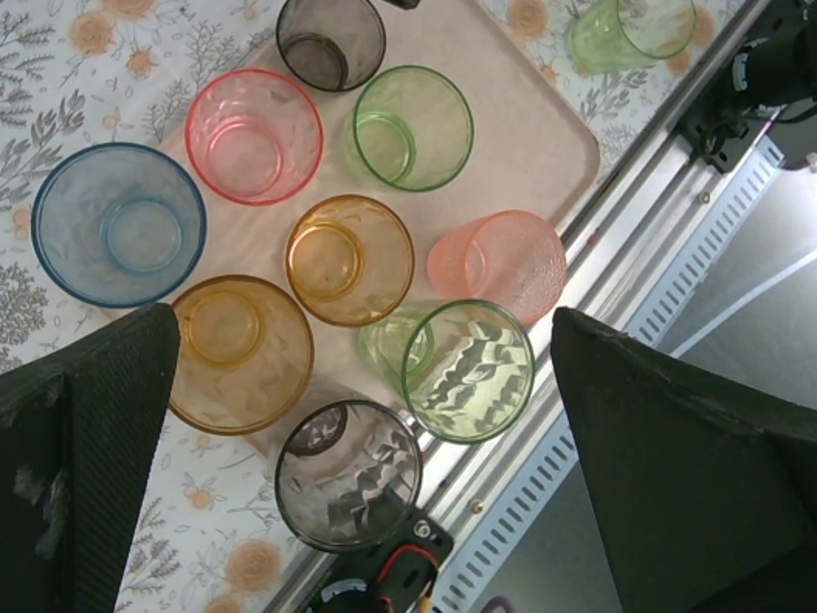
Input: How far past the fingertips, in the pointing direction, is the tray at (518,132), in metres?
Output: Roughly 0.323 m ahead of the tips.
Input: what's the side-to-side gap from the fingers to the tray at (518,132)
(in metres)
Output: From here, 0.132 m to the right.
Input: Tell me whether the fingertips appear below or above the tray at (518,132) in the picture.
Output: The fingertips appear below the tray at (518,132) in the picture.
